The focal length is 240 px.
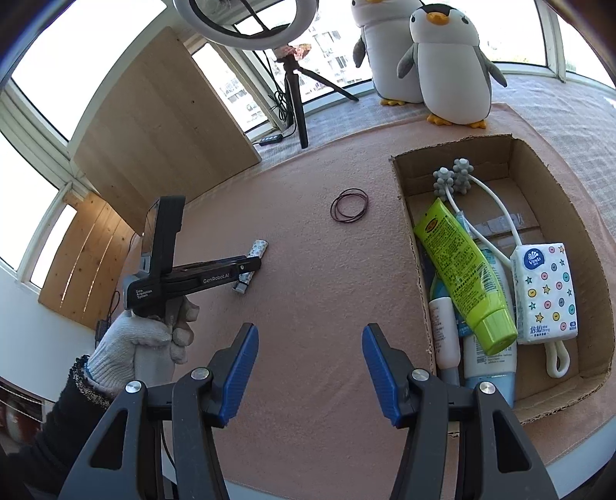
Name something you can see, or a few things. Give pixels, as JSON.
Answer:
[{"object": "cardboard box", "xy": [565, 221]}, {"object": "tissue pack", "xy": [547, 292]}]

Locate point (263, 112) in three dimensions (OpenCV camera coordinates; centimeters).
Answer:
(-11.2, -38.4, 49.2)

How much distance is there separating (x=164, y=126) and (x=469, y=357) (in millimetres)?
654

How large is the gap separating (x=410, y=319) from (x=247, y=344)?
6.44 inches

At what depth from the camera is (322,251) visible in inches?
11.41

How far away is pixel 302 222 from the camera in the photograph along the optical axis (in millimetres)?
329

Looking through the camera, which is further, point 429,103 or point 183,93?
point 183,93

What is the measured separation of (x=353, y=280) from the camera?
0.831ft

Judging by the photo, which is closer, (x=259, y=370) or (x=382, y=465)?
(x=382, y=465)

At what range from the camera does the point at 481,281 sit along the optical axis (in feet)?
0.438

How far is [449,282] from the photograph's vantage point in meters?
0.166

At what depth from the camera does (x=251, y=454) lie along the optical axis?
20.3cm

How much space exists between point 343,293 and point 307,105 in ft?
1.643

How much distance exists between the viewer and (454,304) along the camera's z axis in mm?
158

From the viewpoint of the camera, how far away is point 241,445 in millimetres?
214

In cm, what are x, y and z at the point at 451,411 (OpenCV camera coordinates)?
(5.0, 5.1, 6.1)

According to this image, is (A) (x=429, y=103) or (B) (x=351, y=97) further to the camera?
(B) (x=351, y=97)

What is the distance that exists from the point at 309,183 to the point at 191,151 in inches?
12.68
